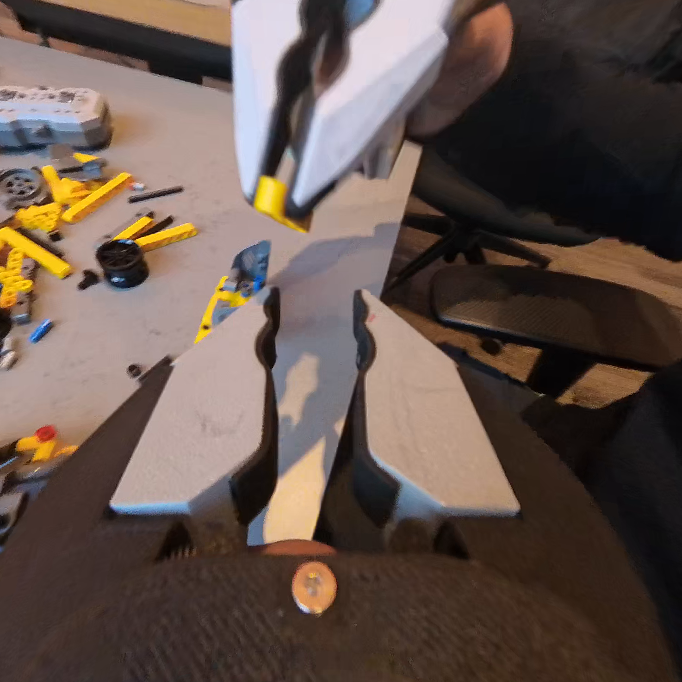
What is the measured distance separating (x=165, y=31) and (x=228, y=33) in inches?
3.79

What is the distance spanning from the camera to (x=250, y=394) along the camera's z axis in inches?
3.34

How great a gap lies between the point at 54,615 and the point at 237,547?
0.025 m

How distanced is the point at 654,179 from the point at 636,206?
0.060ft

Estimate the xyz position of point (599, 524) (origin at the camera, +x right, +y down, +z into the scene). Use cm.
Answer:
(4.2, 3.0, 6.5)

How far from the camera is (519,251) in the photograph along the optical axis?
1.247 metres

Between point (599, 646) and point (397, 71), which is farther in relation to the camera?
point (397, 71)

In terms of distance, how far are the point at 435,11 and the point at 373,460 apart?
0.388 feet

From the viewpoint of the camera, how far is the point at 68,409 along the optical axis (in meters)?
0.202

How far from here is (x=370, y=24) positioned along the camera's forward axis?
101 millimetres

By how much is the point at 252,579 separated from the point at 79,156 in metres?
0.407

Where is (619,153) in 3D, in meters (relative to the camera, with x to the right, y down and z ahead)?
(0.179, -0.122, 0.250)

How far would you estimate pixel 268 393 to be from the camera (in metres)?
0.087

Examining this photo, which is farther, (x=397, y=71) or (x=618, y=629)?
(x=397, y=71)

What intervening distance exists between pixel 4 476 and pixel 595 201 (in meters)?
0.374

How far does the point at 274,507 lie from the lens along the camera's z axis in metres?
0.193

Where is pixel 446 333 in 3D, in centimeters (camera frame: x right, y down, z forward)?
(31.4, -2.4, 116.4)

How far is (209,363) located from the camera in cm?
9.3

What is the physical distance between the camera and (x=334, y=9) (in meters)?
0.121

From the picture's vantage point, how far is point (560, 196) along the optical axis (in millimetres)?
279
